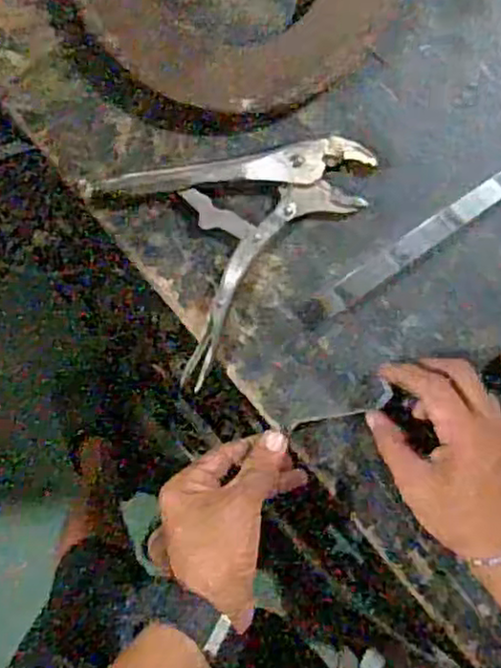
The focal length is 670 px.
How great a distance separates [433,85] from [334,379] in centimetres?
24.4

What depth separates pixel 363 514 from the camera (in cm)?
53.0

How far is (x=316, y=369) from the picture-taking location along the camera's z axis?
20.48 inches

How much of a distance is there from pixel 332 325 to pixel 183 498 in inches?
6.70

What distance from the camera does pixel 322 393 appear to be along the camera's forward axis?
52.1 centimetres

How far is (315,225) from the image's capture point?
0.51m

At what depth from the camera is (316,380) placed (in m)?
0.52

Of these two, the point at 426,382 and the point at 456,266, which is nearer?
the point at 426,382

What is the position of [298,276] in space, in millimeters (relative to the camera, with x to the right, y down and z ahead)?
(37, -45, 515)

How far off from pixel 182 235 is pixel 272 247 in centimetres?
6.9

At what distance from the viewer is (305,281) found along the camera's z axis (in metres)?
0.52

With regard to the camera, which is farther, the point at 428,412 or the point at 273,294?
the point at 273,294

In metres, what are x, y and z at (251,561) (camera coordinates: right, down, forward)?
(0.000, 0.147, 0.451)

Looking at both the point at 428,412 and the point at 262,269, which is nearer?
the point at 428,412

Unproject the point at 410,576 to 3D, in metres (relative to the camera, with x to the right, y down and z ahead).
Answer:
(0.120, 0.182, 0.528)

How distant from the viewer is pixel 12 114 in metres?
0.49

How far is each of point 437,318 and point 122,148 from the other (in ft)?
0.90

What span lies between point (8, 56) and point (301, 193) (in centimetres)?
24.3

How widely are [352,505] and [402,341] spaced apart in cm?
13.1

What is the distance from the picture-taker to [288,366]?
0.52 m

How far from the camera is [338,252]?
1.689 feet
